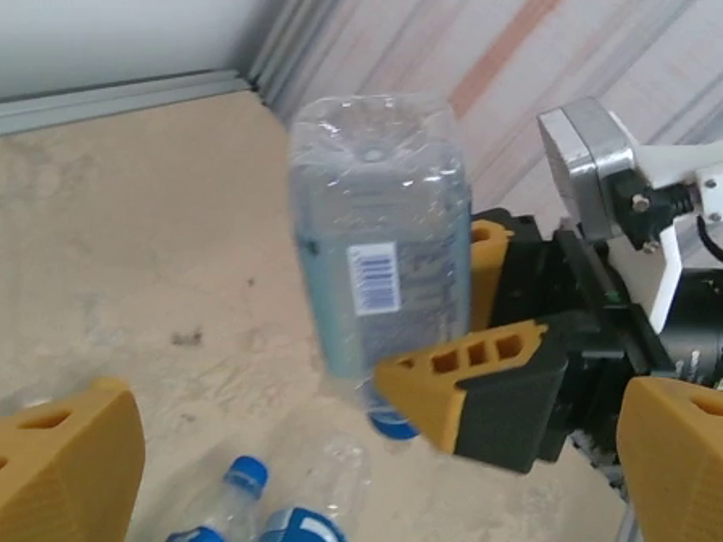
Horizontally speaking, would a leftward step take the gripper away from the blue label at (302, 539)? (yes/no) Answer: no
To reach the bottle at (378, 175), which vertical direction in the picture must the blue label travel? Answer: up
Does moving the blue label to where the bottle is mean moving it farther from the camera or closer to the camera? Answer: closer
